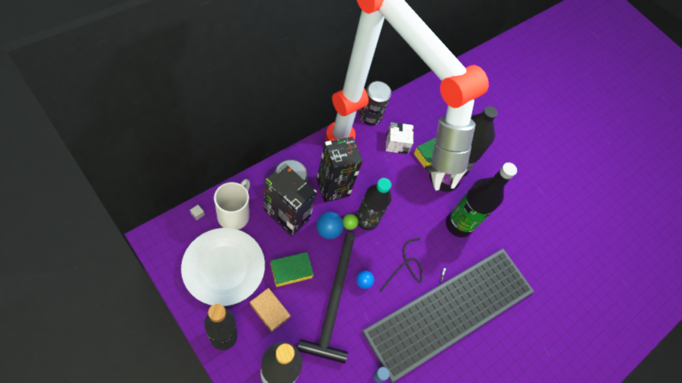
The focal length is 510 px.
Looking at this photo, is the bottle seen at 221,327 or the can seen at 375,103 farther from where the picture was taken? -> The can
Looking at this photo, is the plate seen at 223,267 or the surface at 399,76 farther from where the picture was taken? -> The surface at 399,76
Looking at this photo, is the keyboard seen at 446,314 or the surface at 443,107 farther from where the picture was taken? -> The surface at 443,107
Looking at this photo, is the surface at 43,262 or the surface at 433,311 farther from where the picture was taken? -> The surface at 43,262
